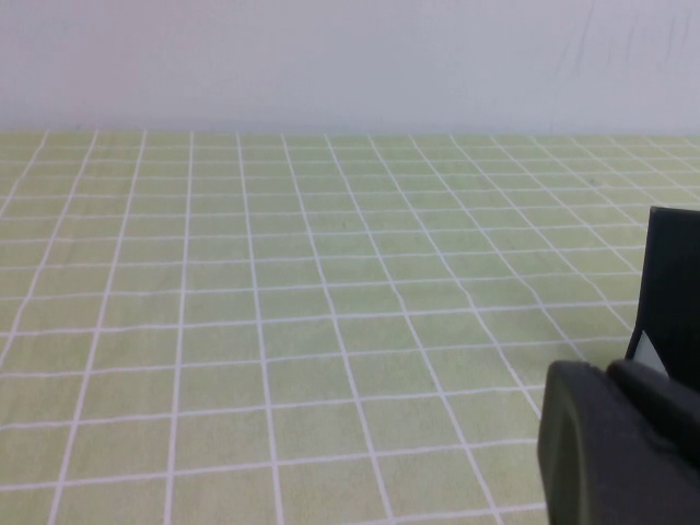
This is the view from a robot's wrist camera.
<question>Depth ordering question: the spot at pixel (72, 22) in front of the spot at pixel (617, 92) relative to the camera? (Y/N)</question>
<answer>Y.</answer>
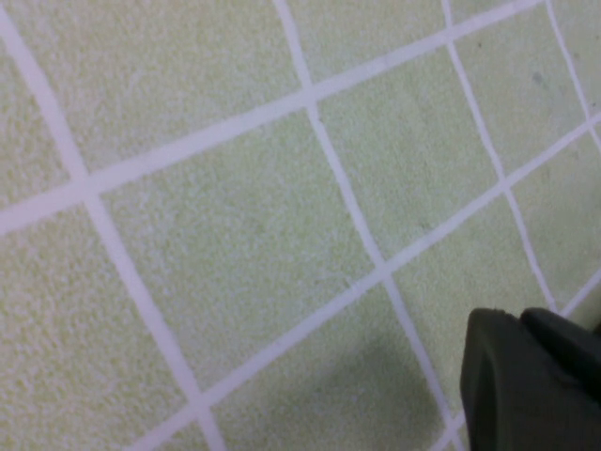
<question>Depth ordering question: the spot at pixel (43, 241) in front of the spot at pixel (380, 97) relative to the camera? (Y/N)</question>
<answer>Y.</answer>
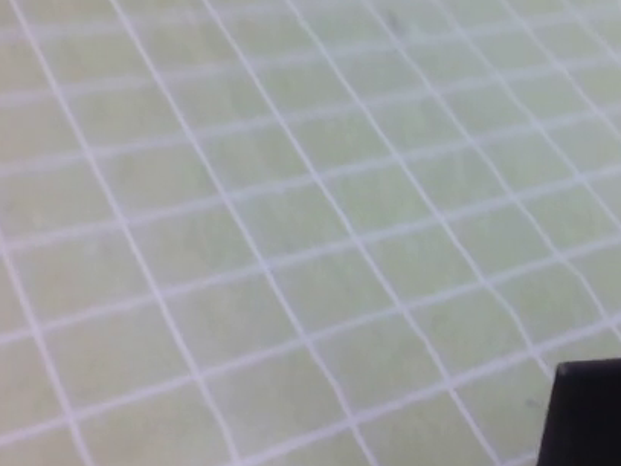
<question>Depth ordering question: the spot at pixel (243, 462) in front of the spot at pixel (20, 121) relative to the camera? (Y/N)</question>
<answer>Y.</answer>
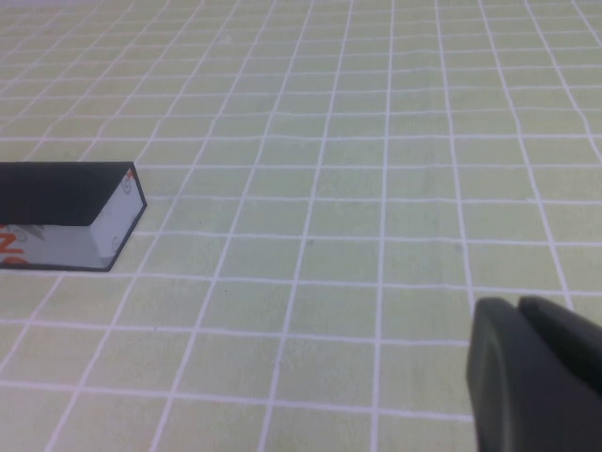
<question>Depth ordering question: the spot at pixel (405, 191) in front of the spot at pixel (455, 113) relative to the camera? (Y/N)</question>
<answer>Y.</answer>
